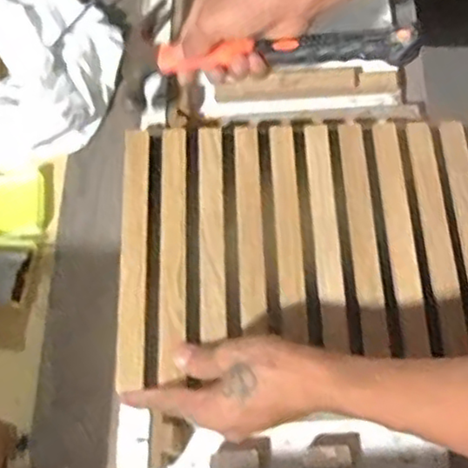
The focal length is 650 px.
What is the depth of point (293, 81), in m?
0.519
